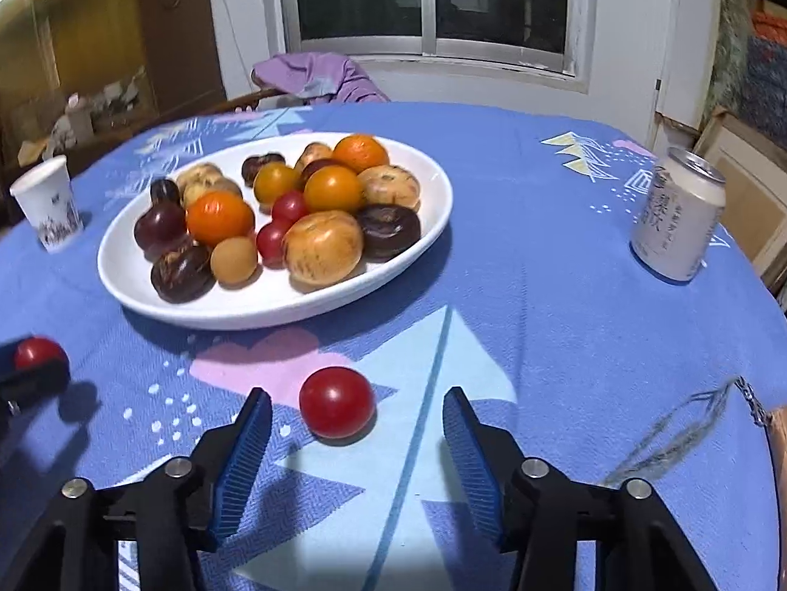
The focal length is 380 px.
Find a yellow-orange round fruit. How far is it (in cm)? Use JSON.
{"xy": [357, 150], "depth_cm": 26.8}
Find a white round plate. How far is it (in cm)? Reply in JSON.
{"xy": [125, 260], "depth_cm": 22.9}
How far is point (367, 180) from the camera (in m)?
0.245
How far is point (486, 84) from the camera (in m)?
1.099
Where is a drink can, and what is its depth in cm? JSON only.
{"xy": [678, 235], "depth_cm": 18.9}
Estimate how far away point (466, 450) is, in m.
0.092
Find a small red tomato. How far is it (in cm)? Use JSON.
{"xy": [337, 405], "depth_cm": 14.2}
